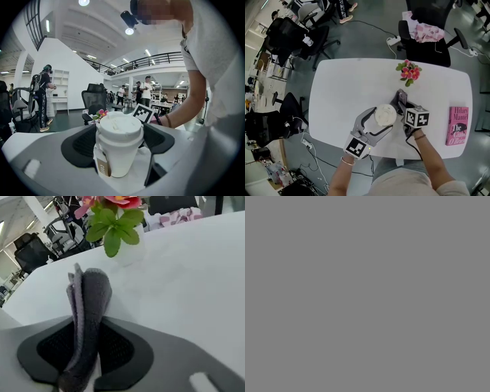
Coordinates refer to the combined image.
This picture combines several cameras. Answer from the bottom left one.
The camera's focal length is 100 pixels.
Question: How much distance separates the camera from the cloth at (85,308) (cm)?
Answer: About 8.9 cm

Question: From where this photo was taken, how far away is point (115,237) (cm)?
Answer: About 11.2 cm

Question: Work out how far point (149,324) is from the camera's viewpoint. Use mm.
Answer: About 120 mm

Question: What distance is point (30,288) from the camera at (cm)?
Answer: About 30.9 cm

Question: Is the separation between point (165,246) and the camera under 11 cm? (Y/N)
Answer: N

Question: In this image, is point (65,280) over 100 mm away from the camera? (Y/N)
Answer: Y

